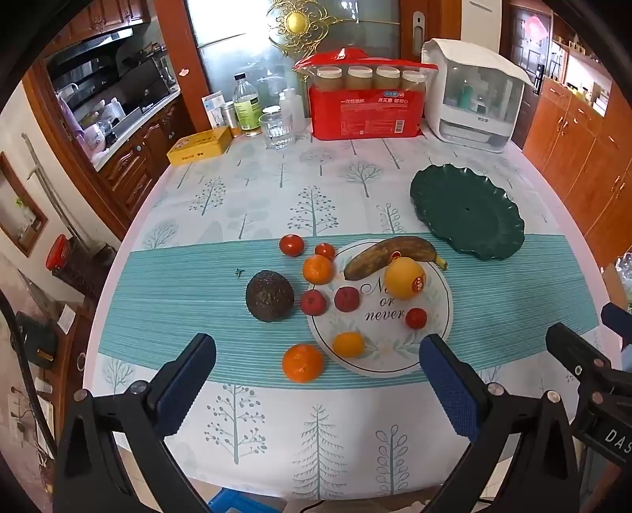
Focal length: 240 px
Query: Quick check: width of the avocado near (269, 294)?
[1] 6 cm [2] 12 cm
Result: [1] 6 cm
Query: How far are the yellow box near (199, 145) and the white appliance near (474, 94) from each other?
[1] 114 cm [2] 75 cm
Result: [2] 75 cm
Query: Tell me the distance from the viewpoint to the yellow box near (199, 145).
[1] 110 cm [2] 55 cm
Result: [2] 55 cm
Query: Compare the depth of the empty dark green scalloped plate near (467, 211) and the avocado near (269, 294). Which is farther?
[1] the avocado [2] the empty dark green scalloped plate
Result: [2] the empty dark green scalloped plate
Query: What's the range from the camera to the white printed plate near (385, 335)?
[1] 29 cm [2] 3 cm [3] 6 cm [4] 14 cm
Result: [1] 29 cm
